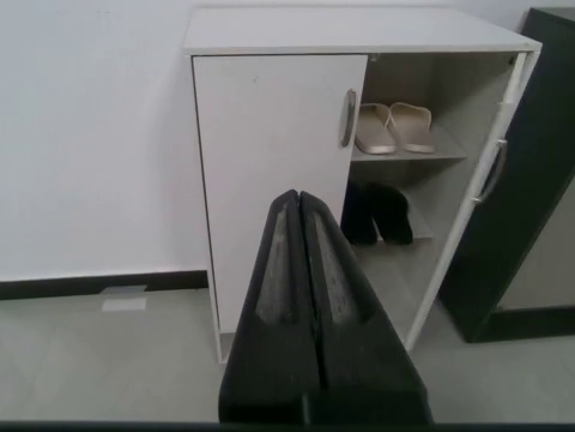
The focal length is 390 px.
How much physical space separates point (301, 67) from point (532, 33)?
1.614 ft

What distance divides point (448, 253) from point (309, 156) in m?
0.36

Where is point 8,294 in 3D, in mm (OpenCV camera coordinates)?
(-730, 206, 974)

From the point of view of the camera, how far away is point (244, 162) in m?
0.58

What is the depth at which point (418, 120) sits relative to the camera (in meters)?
0.72

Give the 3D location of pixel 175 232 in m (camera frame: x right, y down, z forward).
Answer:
(-0.275, 0.040, 0.940)

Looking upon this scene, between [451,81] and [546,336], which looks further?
[546,336]

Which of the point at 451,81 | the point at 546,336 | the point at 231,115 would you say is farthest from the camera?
the point at 546,336

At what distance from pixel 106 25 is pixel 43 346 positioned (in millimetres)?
735

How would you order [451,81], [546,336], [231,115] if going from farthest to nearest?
1. [546,336]
2. [451,81]
3. [231,115]

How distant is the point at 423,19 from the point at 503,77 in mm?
156

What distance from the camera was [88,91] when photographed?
0.70 m

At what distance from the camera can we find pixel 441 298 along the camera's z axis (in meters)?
1.07

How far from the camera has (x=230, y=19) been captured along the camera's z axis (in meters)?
0.60

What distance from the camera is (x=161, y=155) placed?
2.650ft

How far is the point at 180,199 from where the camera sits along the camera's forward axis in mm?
884

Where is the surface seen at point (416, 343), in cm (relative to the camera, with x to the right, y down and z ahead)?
(31.5, 31.5, 97.3)

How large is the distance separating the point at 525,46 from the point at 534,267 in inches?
18.47

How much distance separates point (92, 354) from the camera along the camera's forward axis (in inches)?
35.03

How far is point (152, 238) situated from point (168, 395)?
362mm

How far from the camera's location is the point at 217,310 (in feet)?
2.57

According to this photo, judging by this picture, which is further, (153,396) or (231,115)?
(153,396)
